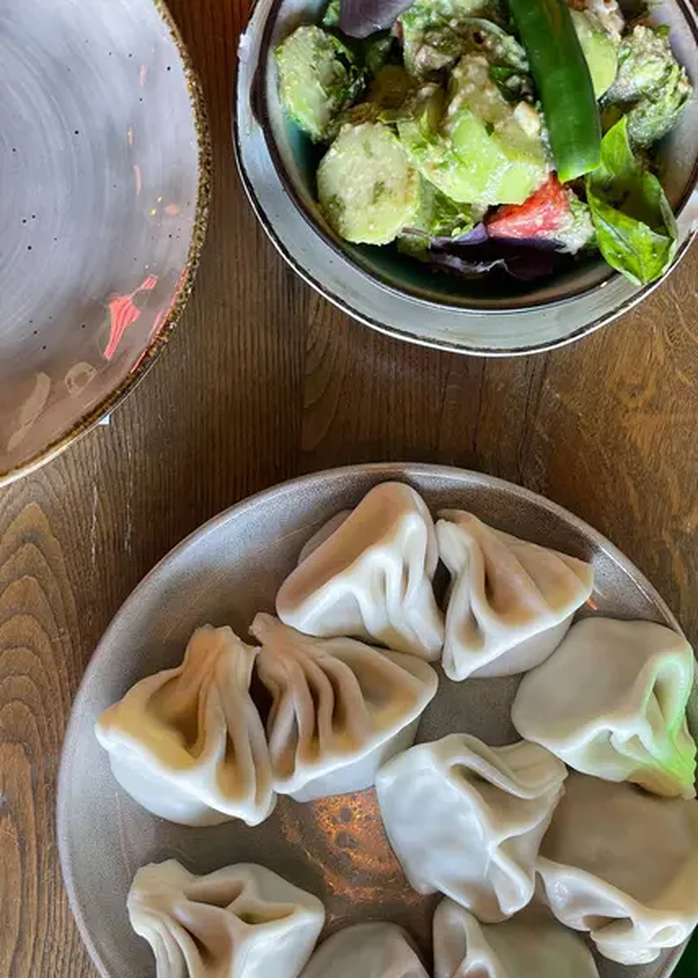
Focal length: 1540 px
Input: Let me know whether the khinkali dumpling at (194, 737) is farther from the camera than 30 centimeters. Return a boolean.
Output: true
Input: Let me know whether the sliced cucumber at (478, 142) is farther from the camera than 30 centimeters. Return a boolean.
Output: true
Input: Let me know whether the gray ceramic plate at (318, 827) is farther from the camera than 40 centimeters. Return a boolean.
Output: true
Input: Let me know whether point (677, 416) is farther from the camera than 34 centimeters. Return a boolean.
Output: true
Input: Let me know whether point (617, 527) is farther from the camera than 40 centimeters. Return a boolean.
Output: true
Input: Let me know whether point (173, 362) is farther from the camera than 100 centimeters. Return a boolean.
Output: false
